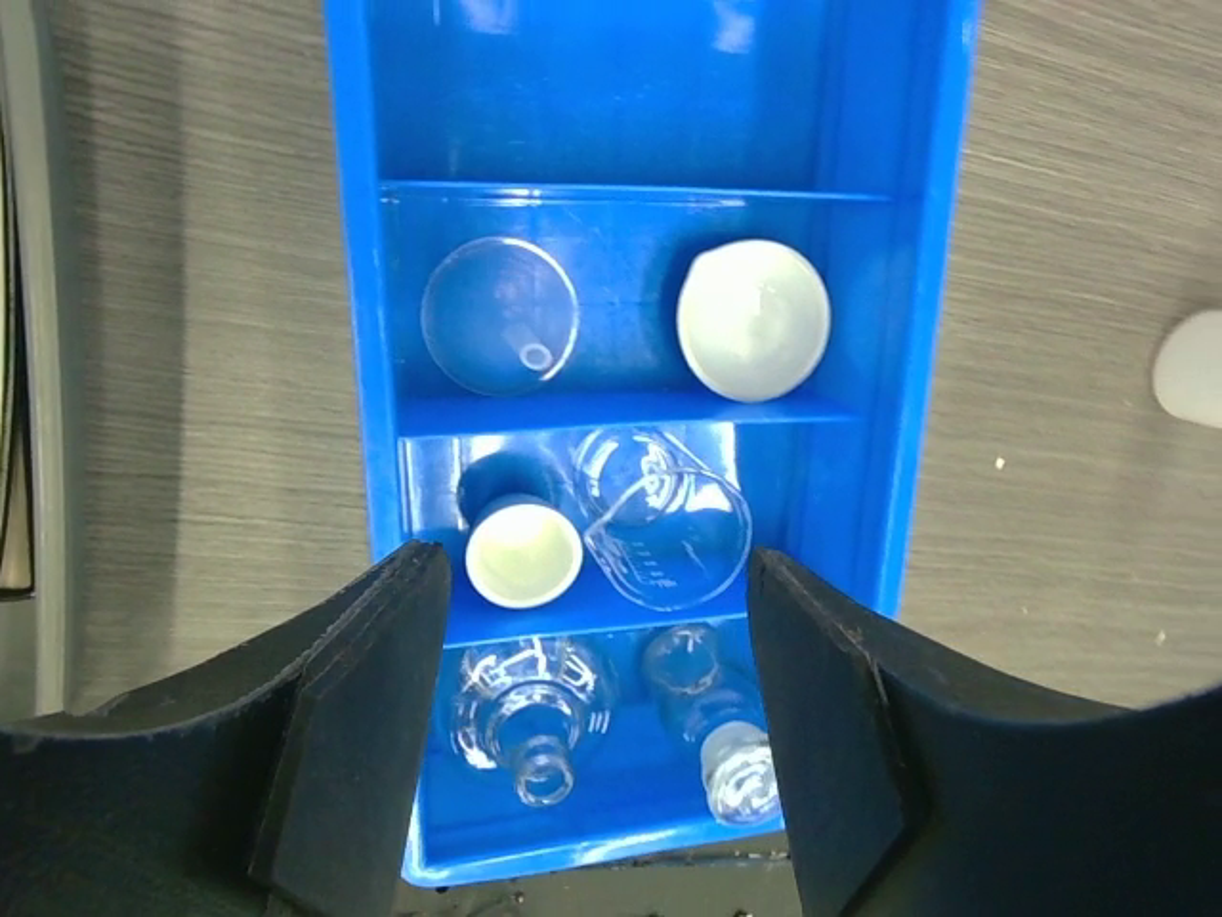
Query: Would the robot find the small white cup at (524, 549) too wide for its fingers, which open to 11 cm?
Result: nope
Query: Say whether the blue tray at (631, 134) appears up or down from the small white cup at (524, 549) in the image.
Result: up
